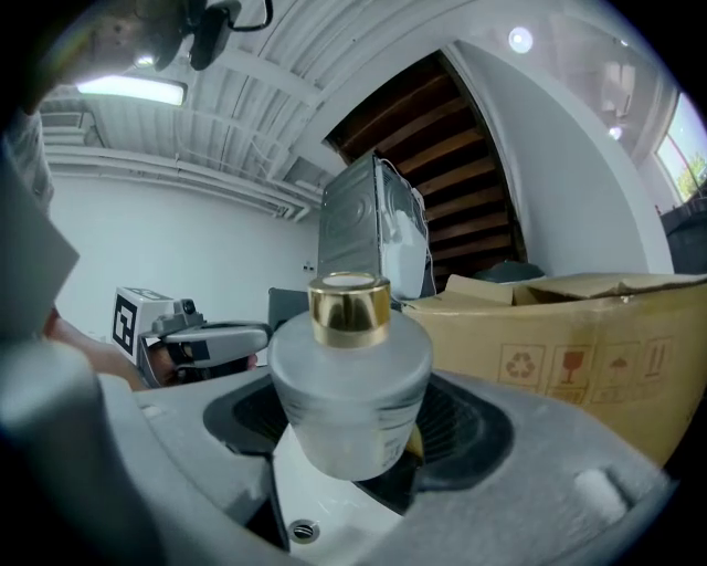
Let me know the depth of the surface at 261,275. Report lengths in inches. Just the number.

82.2

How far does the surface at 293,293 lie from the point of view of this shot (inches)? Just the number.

84.1

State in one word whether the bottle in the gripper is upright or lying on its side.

Upright

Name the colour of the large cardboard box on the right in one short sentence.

The cardboard box is tan.

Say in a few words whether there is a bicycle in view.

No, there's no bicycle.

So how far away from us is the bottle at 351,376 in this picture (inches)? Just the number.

2.4

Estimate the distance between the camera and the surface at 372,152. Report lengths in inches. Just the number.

31.0

